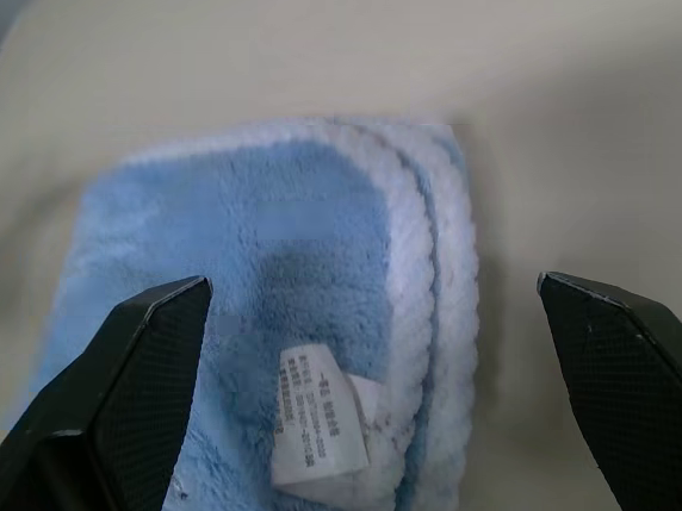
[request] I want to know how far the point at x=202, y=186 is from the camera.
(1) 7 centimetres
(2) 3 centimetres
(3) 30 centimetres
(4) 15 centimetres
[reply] 4
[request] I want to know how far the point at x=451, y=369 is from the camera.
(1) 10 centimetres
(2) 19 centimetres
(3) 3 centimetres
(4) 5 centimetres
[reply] 1
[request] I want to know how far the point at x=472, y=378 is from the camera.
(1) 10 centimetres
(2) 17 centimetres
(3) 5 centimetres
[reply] 1
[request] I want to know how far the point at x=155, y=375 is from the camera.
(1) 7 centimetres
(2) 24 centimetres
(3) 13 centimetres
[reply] 1
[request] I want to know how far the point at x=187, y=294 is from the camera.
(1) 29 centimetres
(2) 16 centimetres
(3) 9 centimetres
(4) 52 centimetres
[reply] 3
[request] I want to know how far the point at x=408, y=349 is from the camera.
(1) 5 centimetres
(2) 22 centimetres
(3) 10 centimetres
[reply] 3
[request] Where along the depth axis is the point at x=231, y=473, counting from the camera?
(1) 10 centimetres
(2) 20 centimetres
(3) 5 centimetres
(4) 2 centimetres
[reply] 1
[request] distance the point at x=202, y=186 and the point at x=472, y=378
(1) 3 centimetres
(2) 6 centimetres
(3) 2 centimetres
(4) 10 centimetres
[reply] 4
